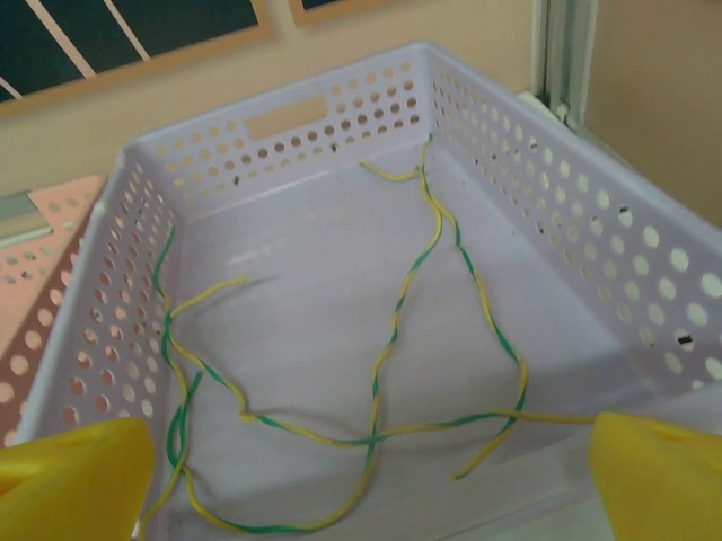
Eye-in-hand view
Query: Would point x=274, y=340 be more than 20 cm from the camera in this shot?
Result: yes
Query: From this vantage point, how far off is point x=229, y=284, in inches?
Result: Measured from the camera, point x=229, y=284 is 12.4 in away.
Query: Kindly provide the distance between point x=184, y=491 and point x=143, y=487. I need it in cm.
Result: Taking depth into account, point x=184, y=491 and point x=143, y=487 are 14.3 cm apart.
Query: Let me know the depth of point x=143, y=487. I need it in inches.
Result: Point x=143, y=487 lies at roughly 3.6 in from the camera.
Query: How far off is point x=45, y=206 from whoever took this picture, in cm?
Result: Point x=45, y=206 appears at a camera distance of 31.9 cm.
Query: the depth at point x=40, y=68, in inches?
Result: The range from the camera to point x=40, y=68 is 15.7 in.
